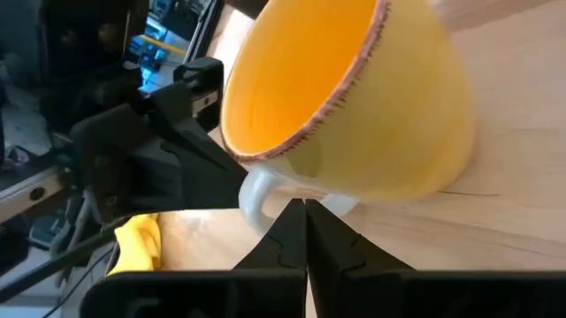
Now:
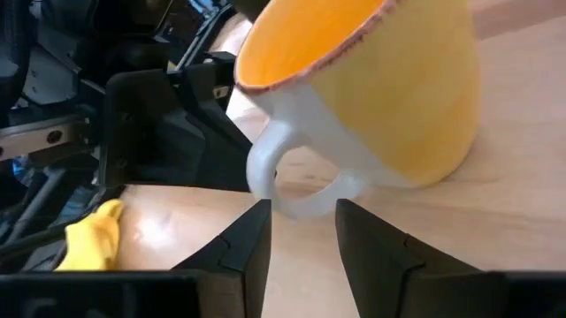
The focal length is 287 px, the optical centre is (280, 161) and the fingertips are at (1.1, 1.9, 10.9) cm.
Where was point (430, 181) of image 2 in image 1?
[426, 194]
